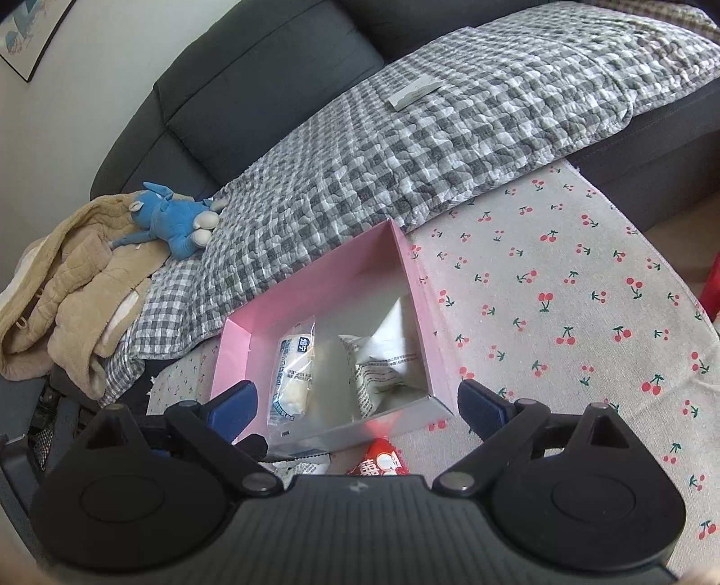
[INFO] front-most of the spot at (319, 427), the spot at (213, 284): the spot at (319, 427)
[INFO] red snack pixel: (382, 464)
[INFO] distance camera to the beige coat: 71.3 cm
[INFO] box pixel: (324, 288)
